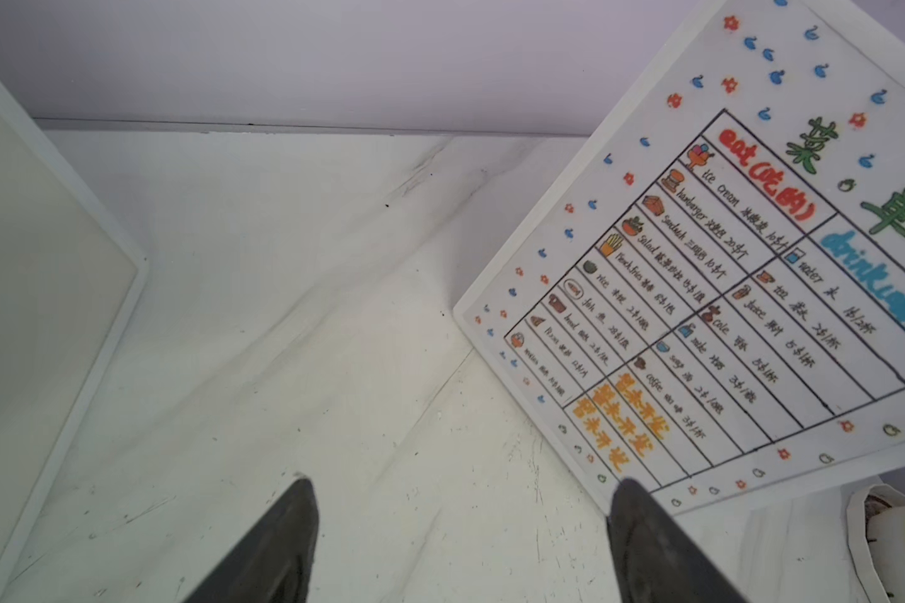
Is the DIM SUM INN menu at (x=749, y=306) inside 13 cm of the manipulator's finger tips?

No

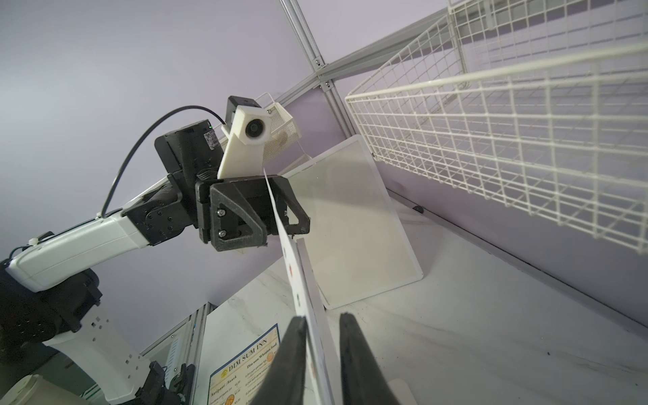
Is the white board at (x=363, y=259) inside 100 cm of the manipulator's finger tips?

Yes

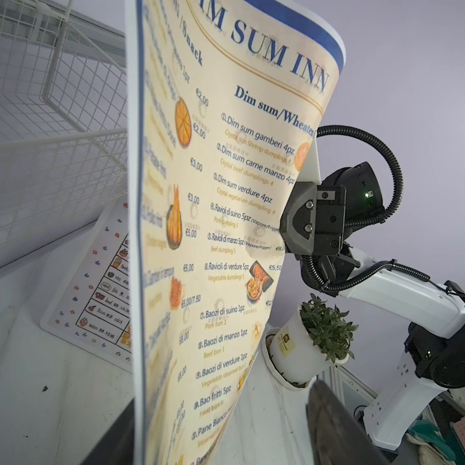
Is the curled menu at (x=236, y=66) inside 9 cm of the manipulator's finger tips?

No

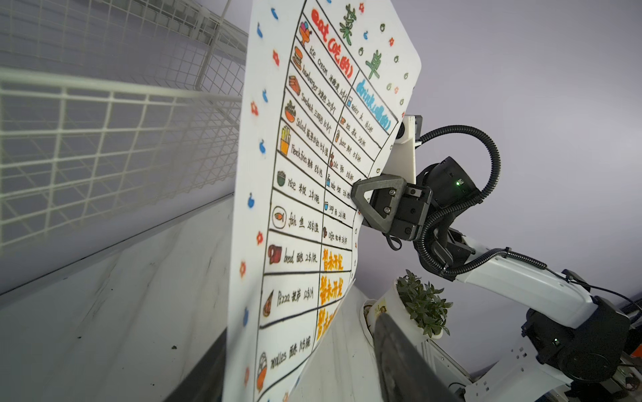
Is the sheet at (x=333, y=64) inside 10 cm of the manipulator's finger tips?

No

